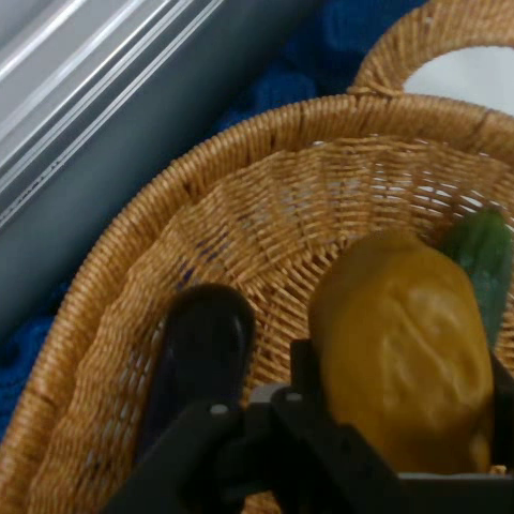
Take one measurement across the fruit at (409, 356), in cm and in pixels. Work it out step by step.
Physical size ~ 4.0 cm
Opposite edges: (321, 376), (487, 340)
Size in pixels = sqrt((487 - 321)**2 + (376 - 340)**2) = 170 px
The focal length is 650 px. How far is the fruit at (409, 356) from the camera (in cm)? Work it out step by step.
Depth = focal length * physical size / size in pixels = 650 * 4.0 / 170 = 15.3 cm
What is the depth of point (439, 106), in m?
0.25
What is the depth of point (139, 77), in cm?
41.8
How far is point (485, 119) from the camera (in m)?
0.25
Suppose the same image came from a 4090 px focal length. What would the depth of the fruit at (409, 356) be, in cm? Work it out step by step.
Depth = focal length * physical size / size in pixels = 4090 * 4.0 / 170 = 96.2 cm
